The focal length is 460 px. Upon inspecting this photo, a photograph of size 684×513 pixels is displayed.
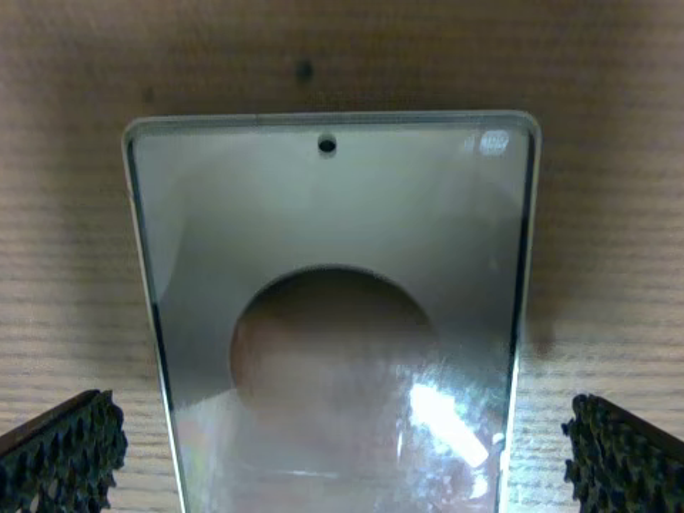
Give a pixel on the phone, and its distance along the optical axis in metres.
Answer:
(328, 314), 0.098 metres

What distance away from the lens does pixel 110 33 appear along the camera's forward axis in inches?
3.50

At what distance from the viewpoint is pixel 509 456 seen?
0.112 meters

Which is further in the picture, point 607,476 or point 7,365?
point 7,365

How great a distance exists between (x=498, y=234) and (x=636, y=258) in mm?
35

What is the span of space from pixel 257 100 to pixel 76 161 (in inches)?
1.57

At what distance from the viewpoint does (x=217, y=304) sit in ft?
0.319

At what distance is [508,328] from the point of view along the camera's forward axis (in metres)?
0.096

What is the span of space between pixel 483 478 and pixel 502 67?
92 mm

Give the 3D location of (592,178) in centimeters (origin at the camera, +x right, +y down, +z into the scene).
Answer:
(5.2, -1.6, 9.5)

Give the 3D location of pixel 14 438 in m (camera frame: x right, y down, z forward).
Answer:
(-0.050, 0.028, 0.071)

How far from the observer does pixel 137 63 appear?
0.090 m

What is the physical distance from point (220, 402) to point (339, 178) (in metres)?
0.057

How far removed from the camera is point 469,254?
0.092m

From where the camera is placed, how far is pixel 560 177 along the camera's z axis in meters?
0.095

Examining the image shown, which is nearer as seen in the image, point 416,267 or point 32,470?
point 32,470

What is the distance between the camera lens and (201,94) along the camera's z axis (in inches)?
3.61

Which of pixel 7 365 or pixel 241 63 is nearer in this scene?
pixel 241 63
